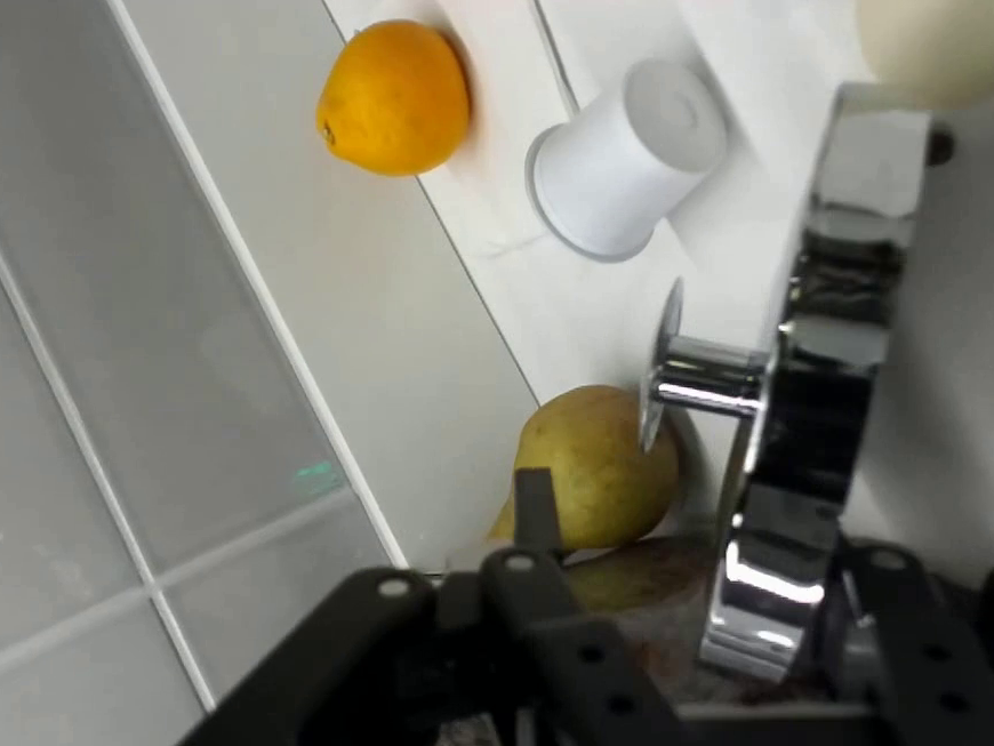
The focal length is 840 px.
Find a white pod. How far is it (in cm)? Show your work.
Position in the image: (626, 167)
Edge pixels: (547, 225), (712, 99)
Size in pixels = sqrt((712 - 547)^2 + (225 - 99)^2) = 208 px
True size: about 6.0 cm
Distance from the camera = focal length * true size / size in pixels = 840 * 6.0 / 208 = 24.2 cm
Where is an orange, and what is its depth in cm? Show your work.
Position in the image: (397, 97)
Edge pixels: (322, 89), (474, 106)
Size in pixels = sqrt((474 - 322)^2 + (106 - 89)^2) = 153 px
True size: about 6.4 cm
Distance from the camera = focal length * true size / size in pixels = 840 * 6.4 / 153 = 35.1 cm
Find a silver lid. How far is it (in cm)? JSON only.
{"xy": [810, 388], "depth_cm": 12.7}
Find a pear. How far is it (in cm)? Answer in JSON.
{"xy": [603, 467], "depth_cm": 31.9}
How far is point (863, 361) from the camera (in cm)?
12.5
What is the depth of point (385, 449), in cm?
40.7
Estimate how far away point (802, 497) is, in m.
0.130
